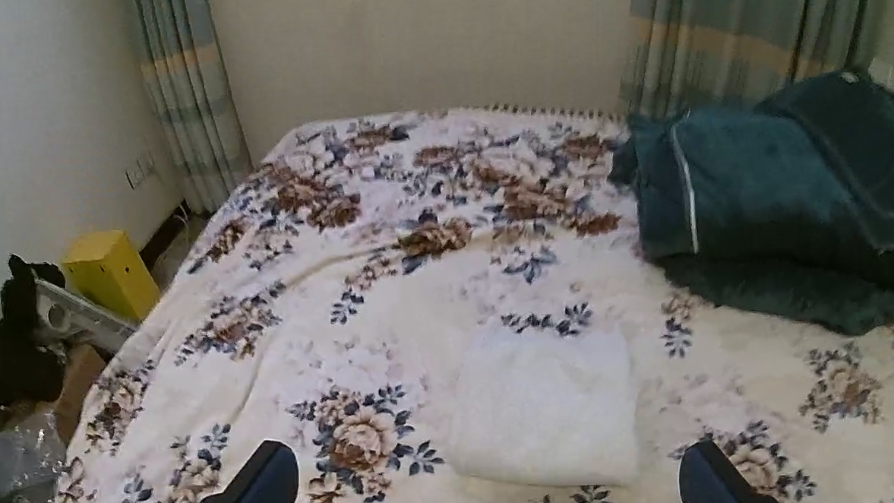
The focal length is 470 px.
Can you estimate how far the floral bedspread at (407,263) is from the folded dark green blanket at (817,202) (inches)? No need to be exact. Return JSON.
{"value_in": 31}
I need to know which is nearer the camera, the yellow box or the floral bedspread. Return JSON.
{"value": "floral bedspread"}
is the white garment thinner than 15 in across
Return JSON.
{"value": true}
